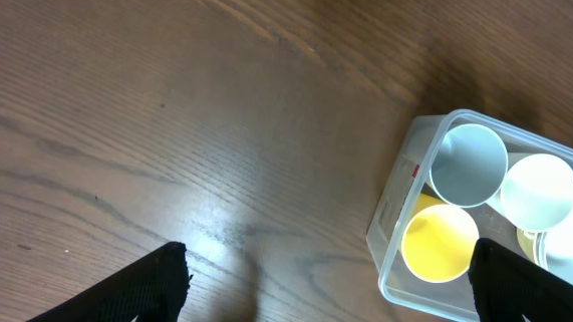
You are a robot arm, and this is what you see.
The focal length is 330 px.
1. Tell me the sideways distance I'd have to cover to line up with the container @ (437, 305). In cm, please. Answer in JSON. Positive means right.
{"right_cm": 10.9}
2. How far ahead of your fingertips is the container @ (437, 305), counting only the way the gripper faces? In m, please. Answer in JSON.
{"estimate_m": 0.139}
